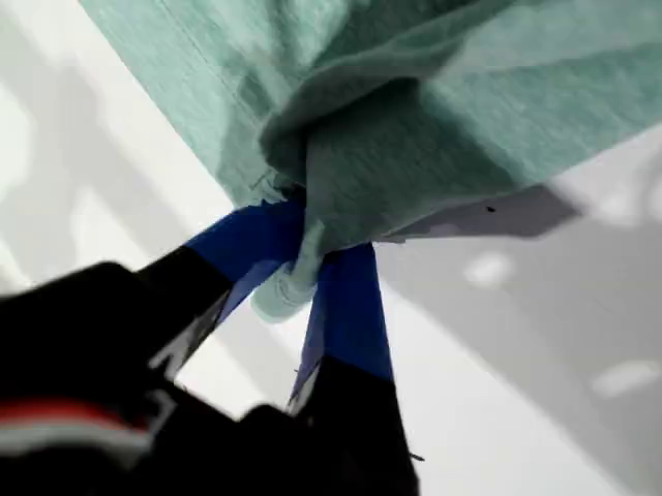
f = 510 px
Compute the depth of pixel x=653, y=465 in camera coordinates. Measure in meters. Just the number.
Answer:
0.140
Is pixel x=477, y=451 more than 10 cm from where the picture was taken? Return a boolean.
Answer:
true
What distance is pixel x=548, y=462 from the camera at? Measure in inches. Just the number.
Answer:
6.2
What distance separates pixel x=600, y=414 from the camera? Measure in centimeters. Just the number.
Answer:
13.9
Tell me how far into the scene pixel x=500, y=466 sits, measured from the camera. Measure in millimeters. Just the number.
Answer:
169
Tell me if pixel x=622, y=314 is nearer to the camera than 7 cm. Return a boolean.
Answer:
false
